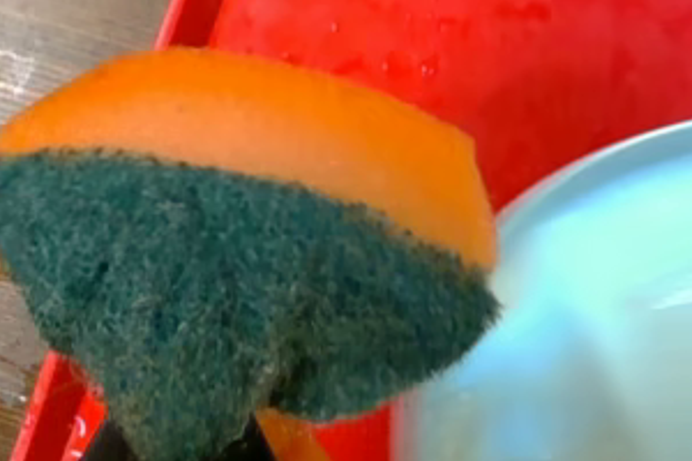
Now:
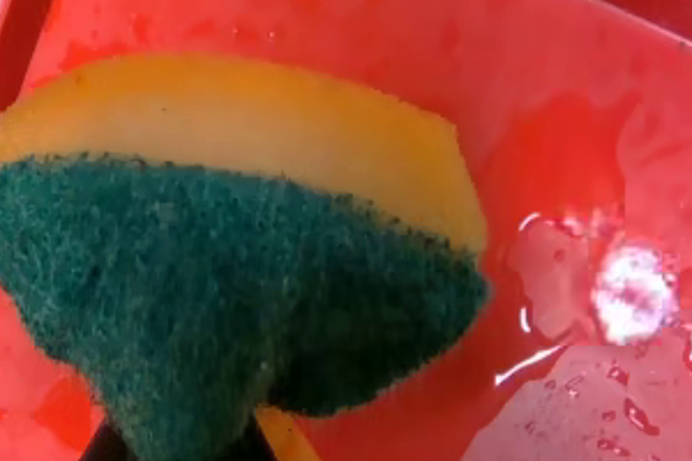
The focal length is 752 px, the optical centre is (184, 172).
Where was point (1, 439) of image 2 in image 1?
out of view
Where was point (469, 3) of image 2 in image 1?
[642, 30]
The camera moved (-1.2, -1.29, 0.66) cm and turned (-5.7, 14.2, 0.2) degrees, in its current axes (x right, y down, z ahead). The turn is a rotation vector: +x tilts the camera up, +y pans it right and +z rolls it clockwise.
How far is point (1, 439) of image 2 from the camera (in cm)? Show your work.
In image 1: out of view, so can't triangulate
Depth by eye ≈ 22.9 cm
